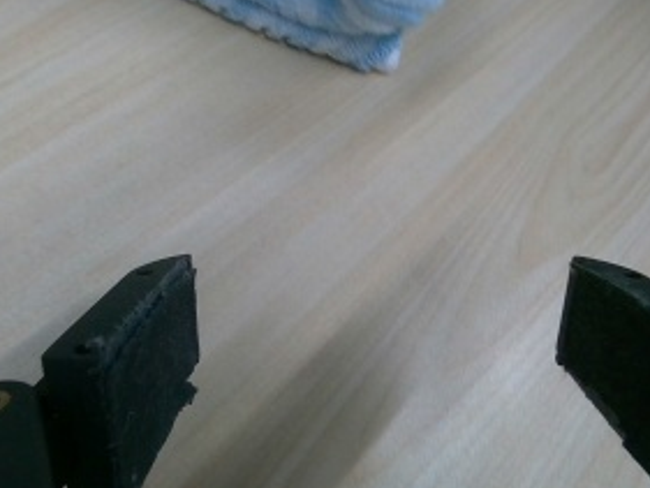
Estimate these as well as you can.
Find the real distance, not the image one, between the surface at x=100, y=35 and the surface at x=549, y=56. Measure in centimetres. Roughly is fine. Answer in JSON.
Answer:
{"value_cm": 16}
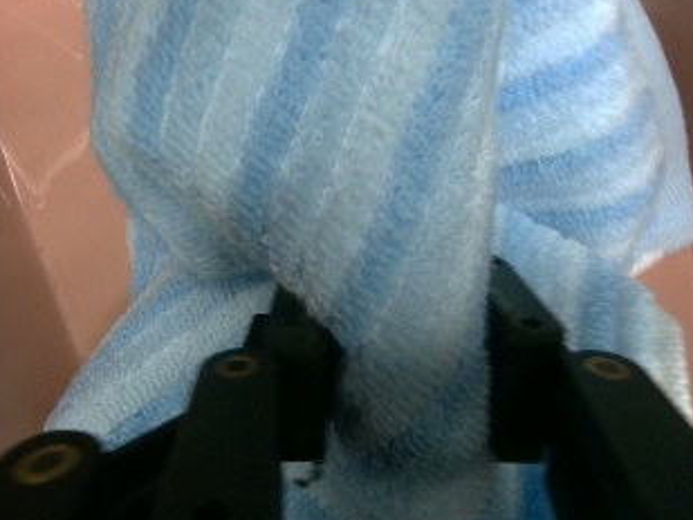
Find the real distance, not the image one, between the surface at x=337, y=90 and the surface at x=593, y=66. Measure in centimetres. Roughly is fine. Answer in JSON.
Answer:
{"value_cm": 7}
